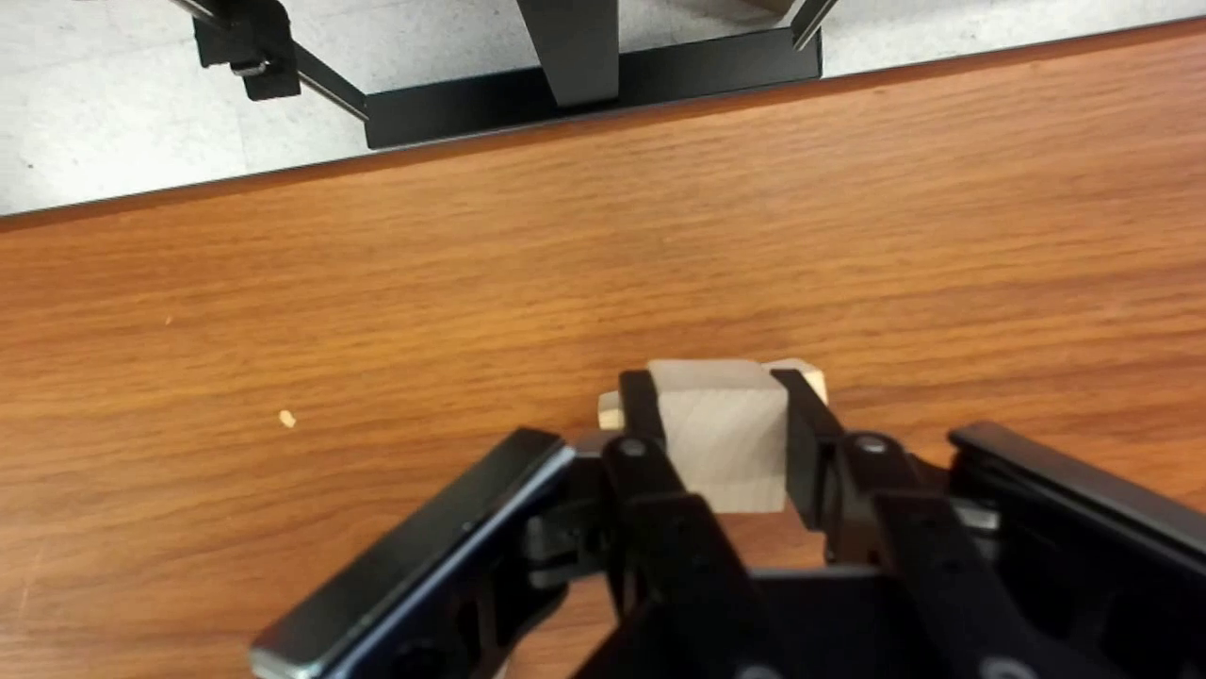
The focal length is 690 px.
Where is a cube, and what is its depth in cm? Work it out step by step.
Location: (722, 444)
Edge pixels: (729, 359), (729, 513)
Span in pixels = 513 - 359 = 154 px
Real span ≈ 3.8 cm
Depth = focal length · real span / span in pixels = 690 · 3.8 / 154 = 17.0 cm
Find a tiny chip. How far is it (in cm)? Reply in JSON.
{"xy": [286, 419], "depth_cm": 22.2}
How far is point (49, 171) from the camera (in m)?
1.01
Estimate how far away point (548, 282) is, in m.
0.21
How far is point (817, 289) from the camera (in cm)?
21.1
